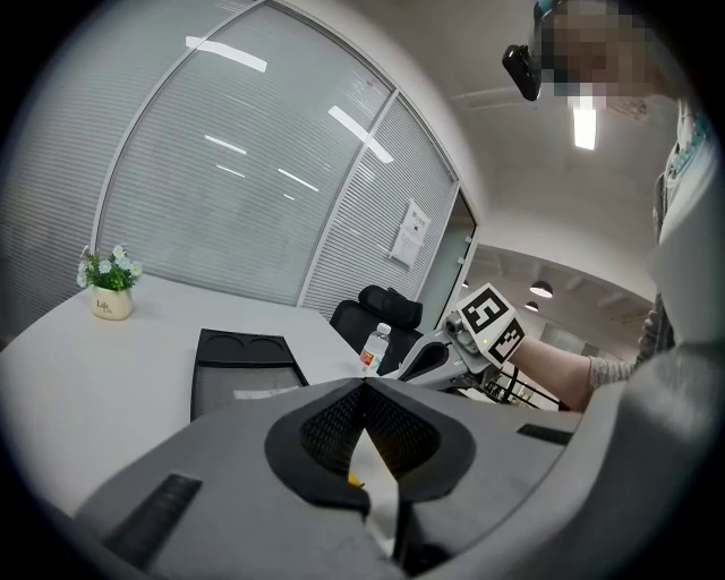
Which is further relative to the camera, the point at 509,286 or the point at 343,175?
the point at 509,286

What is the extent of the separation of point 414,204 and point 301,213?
901 millimetres

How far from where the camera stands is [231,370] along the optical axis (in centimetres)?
25.8

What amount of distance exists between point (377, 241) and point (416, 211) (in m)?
0.47

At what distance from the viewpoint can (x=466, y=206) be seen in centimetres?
186.6

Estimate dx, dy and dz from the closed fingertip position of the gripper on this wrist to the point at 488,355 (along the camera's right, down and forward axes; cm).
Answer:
(14.1, 2.4, 5.9)

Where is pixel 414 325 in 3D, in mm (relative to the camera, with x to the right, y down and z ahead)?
(255, 179, 825)

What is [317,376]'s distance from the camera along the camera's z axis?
449mm

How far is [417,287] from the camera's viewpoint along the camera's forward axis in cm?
166.9

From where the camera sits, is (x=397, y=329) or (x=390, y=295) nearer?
(x=397, y=329)

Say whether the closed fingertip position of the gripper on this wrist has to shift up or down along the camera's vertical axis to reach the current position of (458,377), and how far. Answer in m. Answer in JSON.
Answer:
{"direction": "down", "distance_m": 0.068}

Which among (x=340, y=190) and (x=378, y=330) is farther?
(x=340, y=190)

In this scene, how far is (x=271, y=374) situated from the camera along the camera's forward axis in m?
0.30

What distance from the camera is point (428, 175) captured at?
4.223 ft

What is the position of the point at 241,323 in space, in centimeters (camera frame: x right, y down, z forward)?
(-43.7, 12.1, 53.7)

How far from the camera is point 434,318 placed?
231.8 centimetres

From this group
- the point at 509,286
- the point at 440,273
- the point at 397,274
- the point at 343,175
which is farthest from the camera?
the point at 509,286

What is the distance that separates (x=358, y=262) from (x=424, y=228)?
0.73 m

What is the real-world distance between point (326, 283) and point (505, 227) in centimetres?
272.3

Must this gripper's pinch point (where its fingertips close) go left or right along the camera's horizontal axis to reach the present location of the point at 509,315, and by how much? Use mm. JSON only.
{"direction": "right", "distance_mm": 161}

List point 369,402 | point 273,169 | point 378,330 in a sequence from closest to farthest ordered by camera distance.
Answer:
1. point 369,402
2. point 378,330
3. point 273,169

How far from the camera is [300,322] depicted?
0.77m

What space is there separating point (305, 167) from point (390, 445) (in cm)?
104.2

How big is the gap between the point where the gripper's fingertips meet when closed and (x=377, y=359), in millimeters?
428

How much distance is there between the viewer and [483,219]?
2.14m

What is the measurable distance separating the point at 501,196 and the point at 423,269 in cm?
214.2

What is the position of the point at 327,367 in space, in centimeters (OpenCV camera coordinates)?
(-11.1, 24.8, 51.2)
